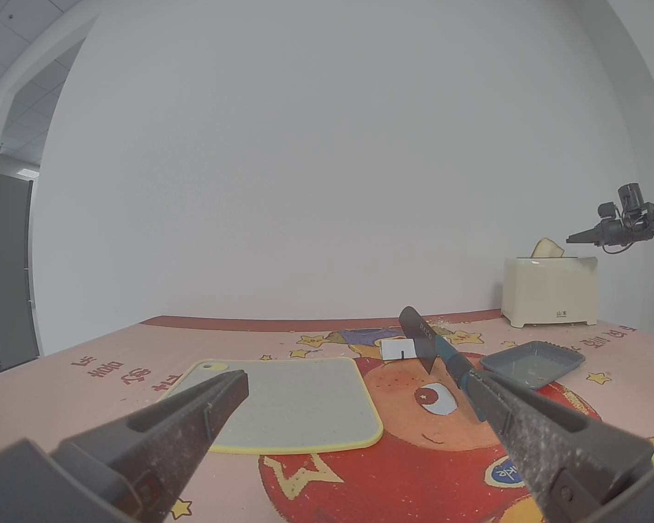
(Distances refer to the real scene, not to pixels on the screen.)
distance from the spot at (x=210, y=108) to the spot at (x=508, y=167) - 96.3 cm
the spot at (x=508, y=167) distance from viewpoint - 60.1 cm
the spot at (x=210, y=108) depth (from camera) - 63.9 cm
the spot at (x=443, y=383) distance from viewpoint - 27.7 cm
the spot at (x=443, y=383) / the spot at (x=416, y=135) distance - 63.8 cm
the spot at (x=257, y=360) depth value - 38.0 cm
3D distance between the spot at (x=357, y=447) and the spot at (x=257, y=360) - 24.3 cm
the spot at (x=508, y=323) distance from lens - 47.6 cm
